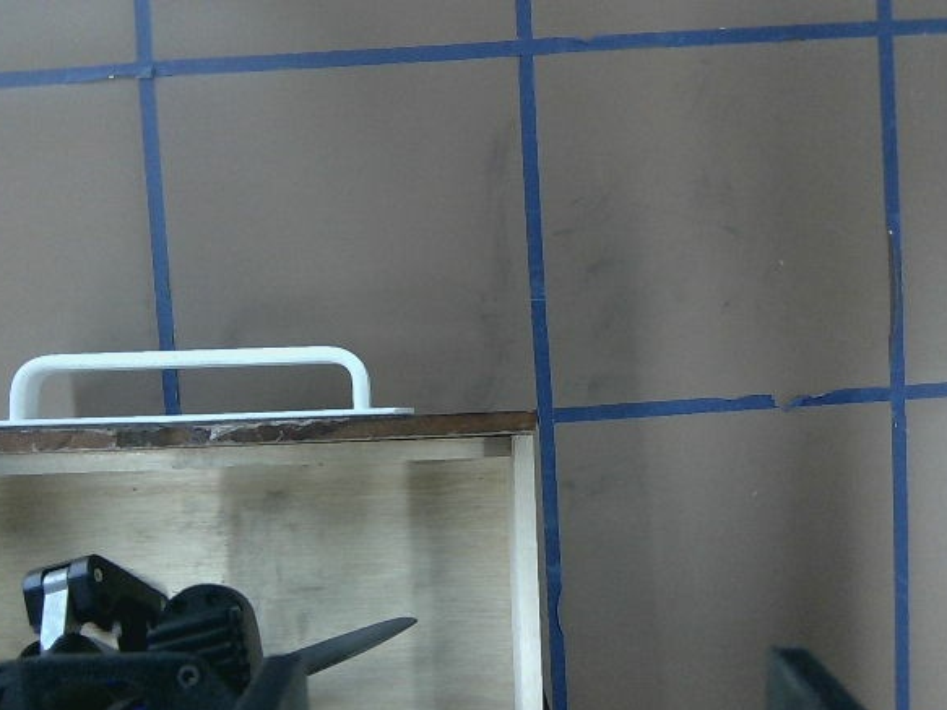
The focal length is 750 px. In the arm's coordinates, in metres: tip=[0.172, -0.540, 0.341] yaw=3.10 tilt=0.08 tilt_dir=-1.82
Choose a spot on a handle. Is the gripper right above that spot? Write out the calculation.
Handle: at (25, 390)
Spot straight below the gripper: (491, 497)
Error right in the image ≈ -0.220 m
Error up in the image ≈ 0.060 m
Image right, in the arm's axes = (cos(yaw), sin(yaw)) = (cos(3.10), sin(3.10)) = (-0.999, 0.042)
Image up, in the arm's axes = (-sin(yaw), cos(yaw)) = (-0.042, -0.999)
Move = error right * image right + error up * image up = -0.220 * (-0.999, 0.042) + 0.060 * (-0.042, -0.999) = (0.217, -0.069) m
New position = tip + move = (0.172, -0.540) + (0.217, -0.069) = (0.389, -0.609) m
Distance to move = sqrt(0.217^2 + (-0.069)^2) = 0.228 m
Lined up (within 0.02 m)? 0.228 >= 0.02, so no
